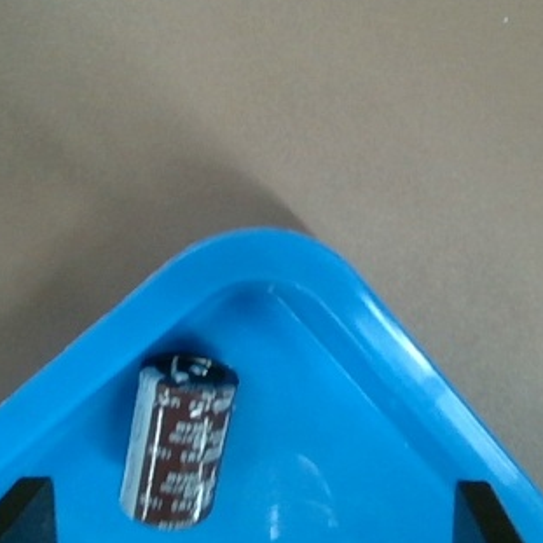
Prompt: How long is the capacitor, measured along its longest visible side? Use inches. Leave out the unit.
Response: 2.0

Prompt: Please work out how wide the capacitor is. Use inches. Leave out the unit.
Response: 1.1

